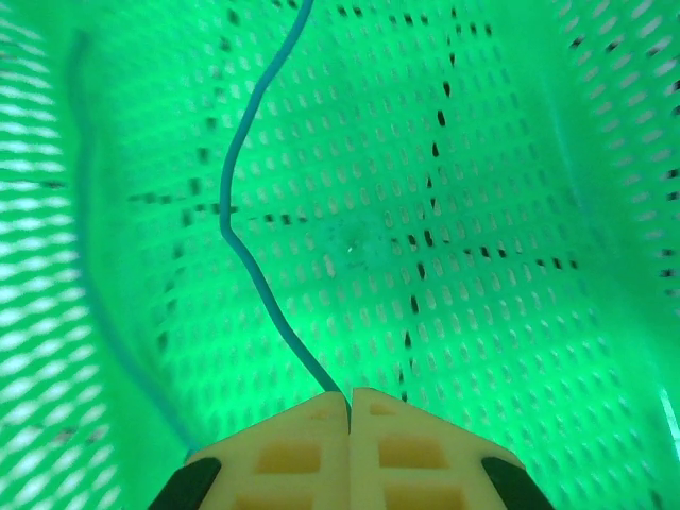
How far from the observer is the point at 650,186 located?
0.490 ft

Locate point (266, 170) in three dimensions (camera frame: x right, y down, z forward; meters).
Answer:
(-0.031, -0.037, 0.176)

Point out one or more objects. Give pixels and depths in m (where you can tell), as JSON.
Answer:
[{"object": "thin blue-green flexible cable", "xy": [225, 214]}, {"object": "perforated green plastic basket", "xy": [510, 267], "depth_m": 0.167}]

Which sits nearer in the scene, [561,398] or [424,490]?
[424,490]

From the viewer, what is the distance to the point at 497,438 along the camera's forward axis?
158mm

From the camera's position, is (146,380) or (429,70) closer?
(146,380)

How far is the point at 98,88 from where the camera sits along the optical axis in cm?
17.9

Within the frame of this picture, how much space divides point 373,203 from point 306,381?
0.076 meters

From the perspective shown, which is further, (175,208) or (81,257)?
(175,208)

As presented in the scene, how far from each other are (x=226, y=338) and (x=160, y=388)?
31 millimetres

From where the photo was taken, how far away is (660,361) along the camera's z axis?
0.154 m

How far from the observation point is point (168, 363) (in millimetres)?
163

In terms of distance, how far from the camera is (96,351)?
5.81 inches

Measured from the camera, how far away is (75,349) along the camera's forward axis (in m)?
0.141

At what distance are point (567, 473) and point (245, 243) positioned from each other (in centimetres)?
15.2

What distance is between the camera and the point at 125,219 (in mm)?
170

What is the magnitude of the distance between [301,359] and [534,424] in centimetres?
9.3

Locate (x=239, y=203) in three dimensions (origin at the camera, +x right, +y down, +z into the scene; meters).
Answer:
(-0.041, -0.023, 0.174)
